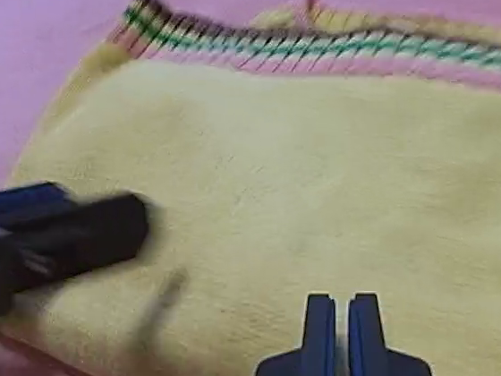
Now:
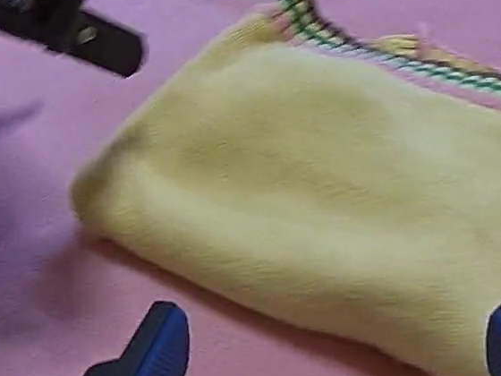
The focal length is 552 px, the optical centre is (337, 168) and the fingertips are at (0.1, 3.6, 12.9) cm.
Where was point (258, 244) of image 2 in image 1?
[118, 316]
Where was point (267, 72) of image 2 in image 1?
[113, 104]
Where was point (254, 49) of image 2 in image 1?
[102, 80]
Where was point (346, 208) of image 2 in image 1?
[207, 248]
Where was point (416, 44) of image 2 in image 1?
[292, 14]
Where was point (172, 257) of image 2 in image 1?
[65, 354]
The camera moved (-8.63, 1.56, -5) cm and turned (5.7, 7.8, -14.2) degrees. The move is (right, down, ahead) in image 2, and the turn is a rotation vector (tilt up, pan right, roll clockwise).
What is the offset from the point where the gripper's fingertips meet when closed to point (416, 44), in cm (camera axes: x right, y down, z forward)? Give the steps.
In image 1: (292, 14)
Lens distortion: small
Corrected for the turn = (292, 14) rotated by (-5.7, -7.8, 14.2) degrees = (250, 54)
Disparity in x = 250 - 416 = -166 px
Pixels from centre = 250 - 337 = -87 px
Depth = (focal length * move right - pixels from centre * move ahead) / disparity = (552 * (-8.63) - (-87) * (-5)) / (-166) = (-4763.76 - 435) / (-166) = -5198.76 / (-166) = 31.3 cm
Right of the camera ~ 4.6 cm
Down from the camera ~ -7.2 cm
Offset = (right, down, depth) - fingertips = (4.6, -7.2, 31.3) - (0.1, 3.6, 12.9) = (4.5, -10.8, 18.4) cm
If I closed now, would that point be between the fingertips? no
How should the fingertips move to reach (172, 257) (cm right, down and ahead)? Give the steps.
In image 1: (65, 354)
Lens distortion: too large to triangulate
Depth by eye ~ 21.2 cm
Right of the camera ~ -6.6 cm
Down from the camera ~ 3.6 cm
Offset = (right, down, depth) - fingertips = (-6.6, 3.6, 21.2) - (0.1, 3.6, 12.9) = (-6.7, 0.0, 8.3) cm
If I closed now, would that point be between the fingertips? no
